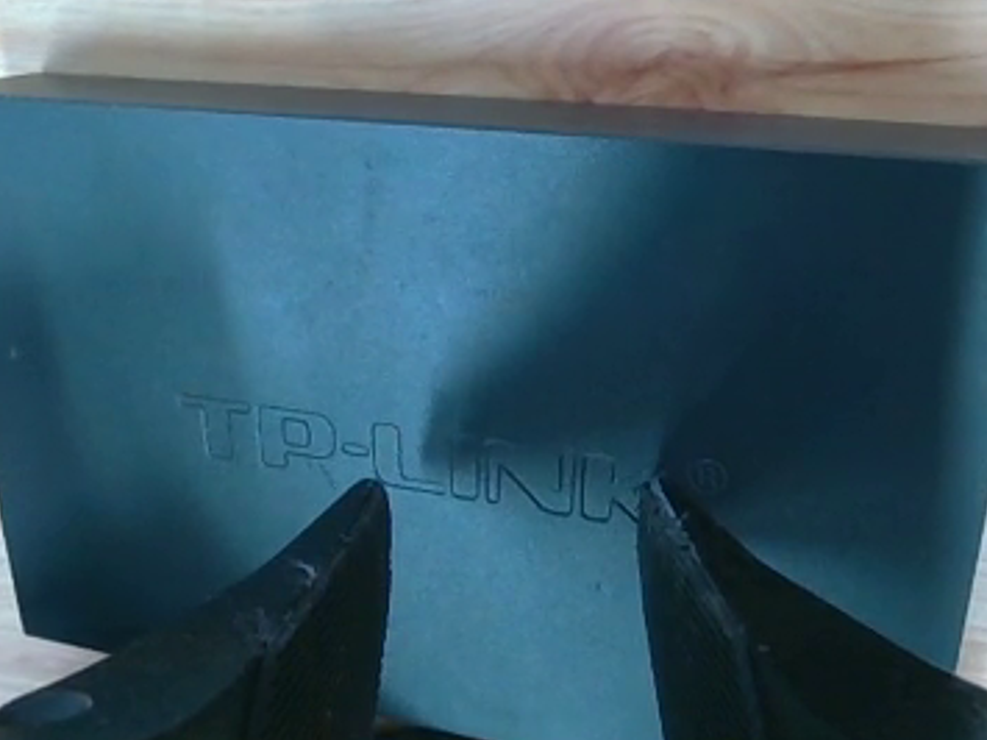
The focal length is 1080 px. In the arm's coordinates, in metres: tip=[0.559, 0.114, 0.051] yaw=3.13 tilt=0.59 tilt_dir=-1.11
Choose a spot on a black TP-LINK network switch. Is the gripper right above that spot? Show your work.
Black TP-LINK network switch: pixel (482, 304)
Going straight down, the gripper lands at: (527, 484)
Error right in the image ≈ -0.006 m
Error up in the image ≈ 0.026 m
Image right, in the arm's axes = (cos(yaw), sin(yaw)) = (cos(3.13), sin(3.13)) = (-1.000, 0.012)
Image up, in the arm's axes = (-sin(yaw), cos(yaw)) = (-0.012, -1.000)
Move = error right × image right + error up × image up = -0.006 × (-1.000, 0.012) + 0.026 × (-0.012, -1.000) = (0.006, -0.026) m
New position = tip + move = (0.559, 0.114) + (0.006, -0.026) = (0.565, 0.088) m
Distance to move = √(0.006² + (-0.026)²) = 0.027 m
Lined up (within 0.02 m)? 0.027 ≥ 0.02, so no
